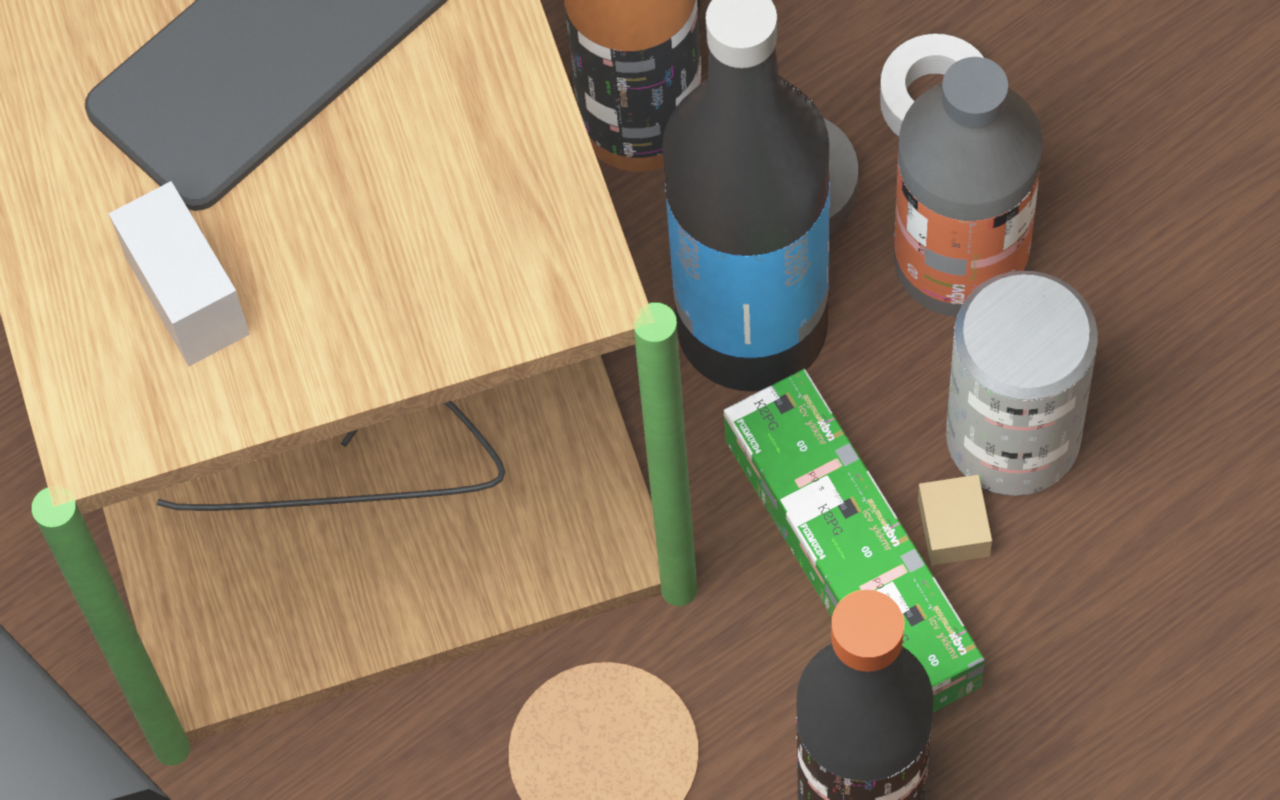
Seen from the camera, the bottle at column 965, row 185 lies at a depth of 6ft.
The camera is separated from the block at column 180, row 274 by 5ft.
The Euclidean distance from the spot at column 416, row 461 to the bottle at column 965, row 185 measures 1ft.
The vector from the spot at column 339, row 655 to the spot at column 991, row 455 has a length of 1ft.
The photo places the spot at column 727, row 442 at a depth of 6ft.
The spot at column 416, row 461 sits 6ft from the camera.
